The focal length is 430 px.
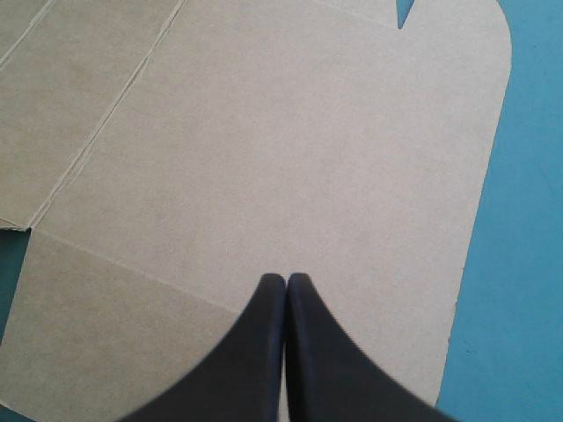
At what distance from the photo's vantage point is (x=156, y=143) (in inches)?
12.77

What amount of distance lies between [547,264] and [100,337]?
30.6 centimetres

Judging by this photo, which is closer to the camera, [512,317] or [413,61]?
[512,317]

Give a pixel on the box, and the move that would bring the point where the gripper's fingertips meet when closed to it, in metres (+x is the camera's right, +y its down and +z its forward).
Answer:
(265, 132), offset (-0.013, -0.077, 0.213)

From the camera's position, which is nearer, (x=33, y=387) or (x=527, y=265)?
(x=33, y=387)

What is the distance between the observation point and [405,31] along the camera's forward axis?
385mm

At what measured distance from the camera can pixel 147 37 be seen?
1.182 feet

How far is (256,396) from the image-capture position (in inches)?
2.57

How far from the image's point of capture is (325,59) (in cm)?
36.7

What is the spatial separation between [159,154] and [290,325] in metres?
0.250

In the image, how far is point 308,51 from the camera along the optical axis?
0.368 m

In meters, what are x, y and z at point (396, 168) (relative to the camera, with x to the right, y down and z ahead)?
(0.088, -0.017, 0.332)

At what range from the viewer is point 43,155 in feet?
1.028

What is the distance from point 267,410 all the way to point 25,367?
10.23 inches

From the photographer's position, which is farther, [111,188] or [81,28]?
[81,28]

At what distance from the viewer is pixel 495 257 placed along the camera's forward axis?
311 millimetres

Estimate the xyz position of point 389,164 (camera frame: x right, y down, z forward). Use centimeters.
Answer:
(8.3, -2.0, 33.3)

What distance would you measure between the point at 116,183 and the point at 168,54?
11.8 centimetres
